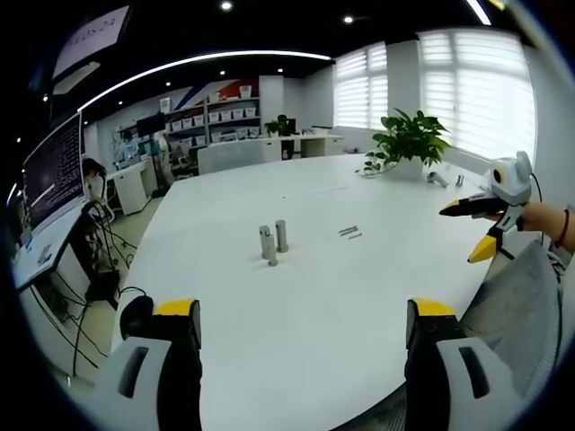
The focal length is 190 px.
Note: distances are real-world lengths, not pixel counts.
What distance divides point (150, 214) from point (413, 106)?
439.7 centimetres

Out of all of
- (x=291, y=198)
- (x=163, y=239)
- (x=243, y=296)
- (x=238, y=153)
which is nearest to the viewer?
(x=243, y=296)

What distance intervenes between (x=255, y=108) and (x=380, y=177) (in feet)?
16.212

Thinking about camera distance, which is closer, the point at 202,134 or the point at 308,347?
the point at 308,347

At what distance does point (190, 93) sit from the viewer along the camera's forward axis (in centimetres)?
384.8

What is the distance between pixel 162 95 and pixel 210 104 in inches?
67.30

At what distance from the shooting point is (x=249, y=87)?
4.181 meters

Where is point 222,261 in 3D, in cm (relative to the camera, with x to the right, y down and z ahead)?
(-15.8, 8.7, 35.4)

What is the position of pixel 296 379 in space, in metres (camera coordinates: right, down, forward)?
(-0.005, 0.187, 0.162)

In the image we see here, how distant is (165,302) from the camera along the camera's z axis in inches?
9.77

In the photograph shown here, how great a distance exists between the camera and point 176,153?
3910 millimetres

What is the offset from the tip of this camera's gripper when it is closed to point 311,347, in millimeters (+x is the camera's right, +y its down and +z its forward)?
(10, 106, 87)

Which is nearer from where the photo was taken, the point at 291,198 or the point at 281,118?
the point at 291,198

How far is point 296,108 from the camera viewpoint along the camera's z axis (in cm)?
506.3

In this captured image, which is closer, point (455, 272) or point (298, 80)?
point (455, 272)

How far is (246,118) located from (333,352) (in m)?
5.437

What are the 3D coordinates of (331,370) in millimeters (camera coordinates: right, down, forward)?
(37, 181, 171)

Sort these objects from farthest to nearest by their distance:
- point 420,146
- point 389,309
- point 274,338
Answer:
point 420,146
point 389,309
point 274,338

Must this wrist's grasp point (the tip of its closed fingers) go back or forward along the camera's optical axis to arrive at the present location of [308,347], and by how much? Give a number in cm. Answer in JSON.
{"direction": "forward", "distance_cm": 8.7}

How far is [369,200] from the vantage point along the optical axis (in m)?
0.602

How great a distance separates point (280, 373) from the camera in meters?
0.170

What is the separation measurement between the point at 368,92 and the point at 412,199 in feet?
10.996

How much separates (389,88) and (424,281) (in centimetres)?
329.3

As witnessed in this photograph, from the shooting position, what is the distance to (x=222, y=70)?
3620mm

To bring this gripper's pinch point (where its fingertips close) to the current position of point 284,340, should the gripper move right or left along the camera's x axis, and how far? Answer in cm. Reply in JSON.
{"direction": "left", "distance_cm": 2.5}

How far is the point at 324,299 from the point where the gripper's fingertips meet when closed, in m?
0.175

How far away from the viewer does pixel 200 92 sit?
13.031 feet
